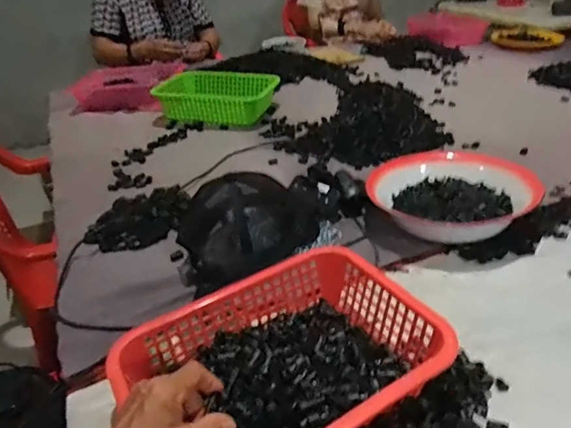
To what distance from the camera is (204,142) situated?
41.90 inches

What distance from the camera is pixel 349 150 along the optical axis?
0.969m

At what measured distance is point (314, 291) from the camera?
597 millimetres

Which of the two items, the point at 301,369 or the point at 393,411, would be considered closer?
the point at 393,411

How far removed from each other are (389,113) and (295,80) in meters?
0.470

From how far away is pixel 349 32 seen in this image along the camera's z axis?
187.1cm

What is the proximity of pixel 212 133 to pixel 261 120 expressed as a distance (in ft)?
0.416

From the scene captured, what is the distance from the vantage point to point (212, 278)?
2.040 ft

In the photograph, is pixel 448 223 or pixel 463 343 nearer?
pixel 463 343

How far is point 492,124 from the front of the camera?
3.602ft

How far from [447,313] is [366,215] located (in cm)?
25.2

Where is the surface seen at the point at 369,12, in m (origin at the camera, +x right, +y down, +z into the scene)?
(0.365, -0.878, 2.047)

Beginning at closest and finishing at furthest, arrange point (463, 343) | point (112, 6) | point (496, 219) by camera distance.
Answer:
point (463, 343)
point (496, 219)
point (112, 6)

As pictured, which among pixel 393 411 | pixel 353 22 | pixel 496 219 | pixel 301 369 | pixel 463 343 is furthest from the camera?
pixel 353 22

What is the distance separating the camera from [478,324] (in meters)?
0.563

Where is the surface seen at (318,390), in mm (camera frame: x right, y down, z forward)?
(32, 172, 457)

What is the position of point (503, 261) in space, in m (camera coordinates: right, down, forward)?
(0.310, 0.067, 0.668)

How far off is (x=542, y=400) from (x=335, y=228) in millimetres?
365

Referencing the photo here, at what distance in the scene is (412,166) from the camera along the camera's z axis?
0.816 metres

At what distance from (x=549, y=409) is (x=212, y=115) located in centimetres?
93.1

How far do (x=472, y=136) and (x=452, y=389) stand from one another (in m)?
0.702

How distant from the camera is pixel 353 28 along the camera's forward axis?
73.05 inches

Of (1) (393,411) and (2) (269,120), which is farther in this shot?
(2) (269,120)
